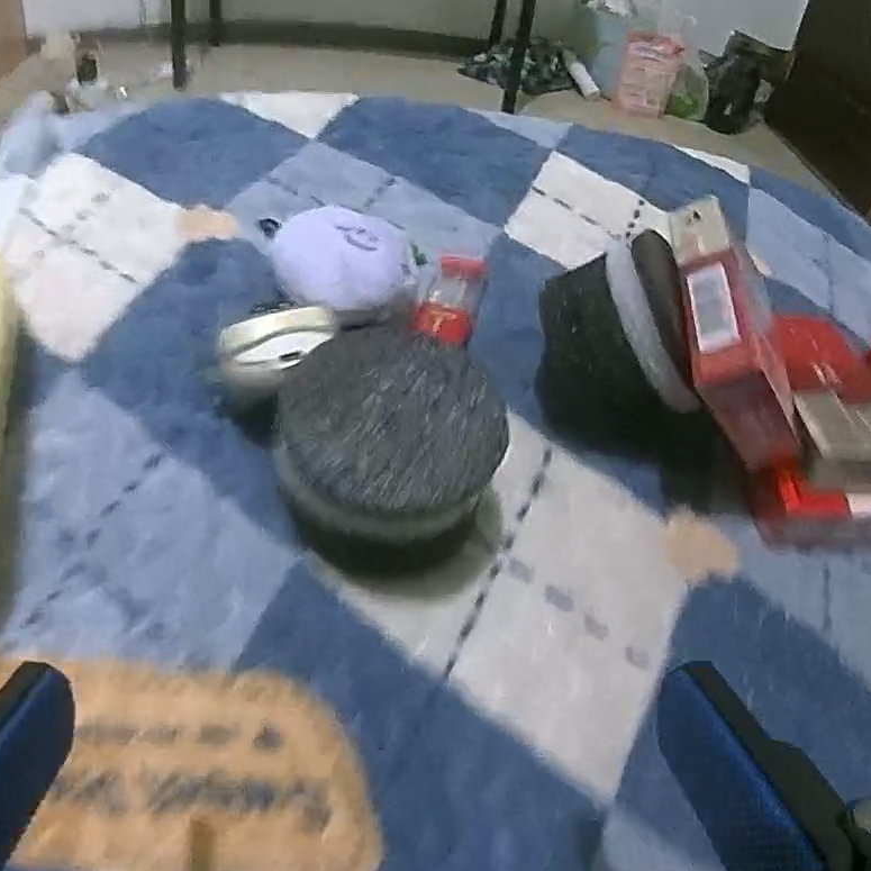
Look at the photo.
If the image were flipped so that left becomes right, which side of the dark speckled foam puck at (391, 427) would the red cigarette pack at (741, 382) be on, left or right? left
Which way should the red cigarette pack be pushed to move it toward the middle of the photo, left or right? left
